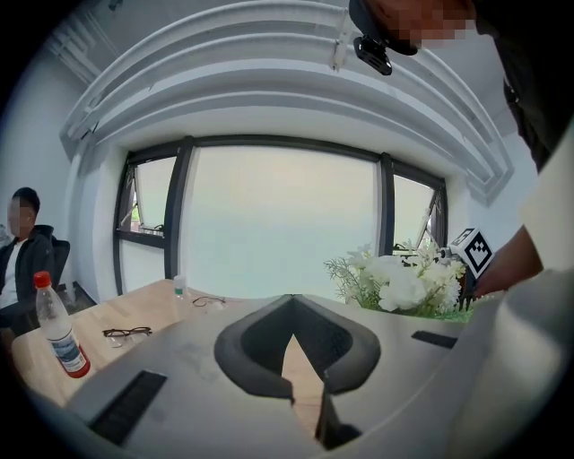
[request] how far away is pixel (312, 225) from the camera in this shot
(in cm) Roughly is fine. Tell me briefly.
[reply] Close to 97 cm.
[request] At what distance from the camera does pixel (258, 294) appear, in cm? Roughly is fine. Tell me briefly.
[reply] 93 cm, roughly.
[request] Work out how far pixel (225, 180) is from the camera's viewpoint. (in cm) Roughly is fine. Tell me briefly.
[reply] I'd say 94 cm.
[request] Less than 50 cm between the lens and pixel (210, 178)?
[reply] No
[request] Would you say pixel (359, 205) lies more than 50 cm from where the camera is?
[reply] Yes
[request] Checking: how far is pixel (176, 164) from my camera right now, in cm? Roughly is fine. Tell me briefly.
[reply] 84 cm.
